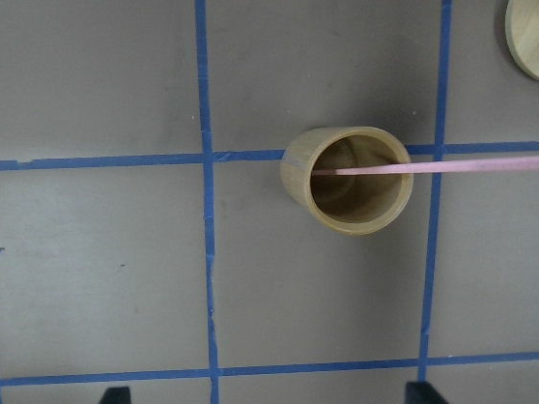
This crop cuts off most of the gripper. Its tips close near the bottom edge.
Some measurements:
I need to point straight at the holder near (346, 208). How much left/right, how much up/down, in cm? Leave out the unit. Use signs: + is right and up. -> 9.4, 5.6
